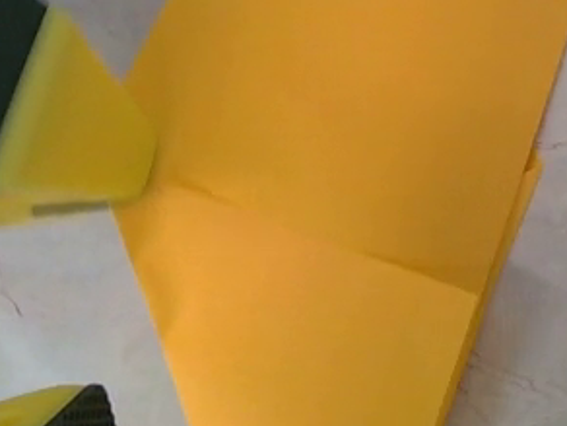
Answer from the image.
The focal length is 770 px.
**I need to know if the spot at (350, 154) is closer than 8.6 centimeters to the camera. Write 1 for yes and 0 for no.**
0

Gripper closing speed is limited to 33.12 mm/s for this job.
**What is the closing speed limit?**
33.12 mm/s

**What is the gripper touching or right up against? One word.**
Paper

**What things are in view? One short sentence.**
Folded orange-yellow paper on a pale marbled surface, with yellow and black gripper fingers at the left edge.

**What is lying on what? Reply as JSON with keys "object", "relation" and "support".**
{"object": "folded orange-yellow paper", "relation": "on", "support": "pale marbled surface"}

